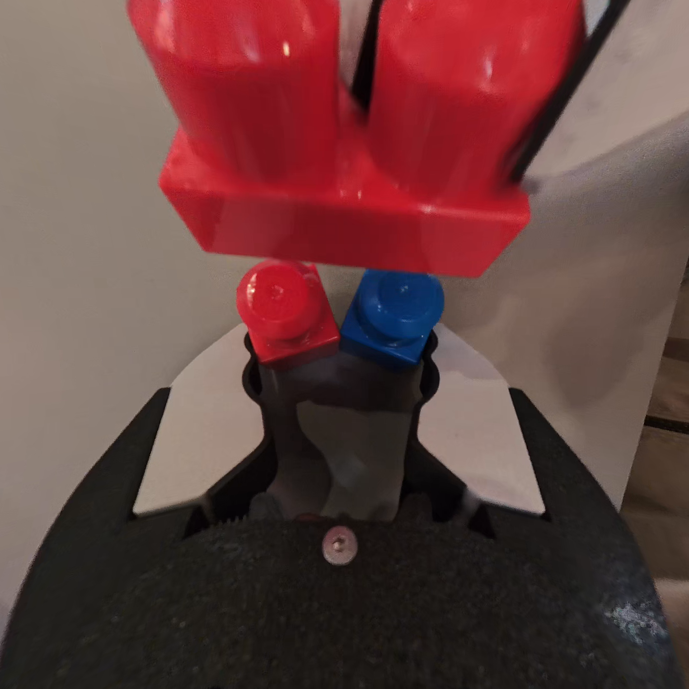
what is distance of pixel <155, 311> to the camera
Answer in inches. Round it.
6
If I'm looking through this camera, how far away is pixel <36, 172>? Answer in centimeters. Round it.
15
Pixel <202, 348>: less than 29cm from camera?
Yep.
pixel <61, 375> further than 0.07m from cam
Yep.
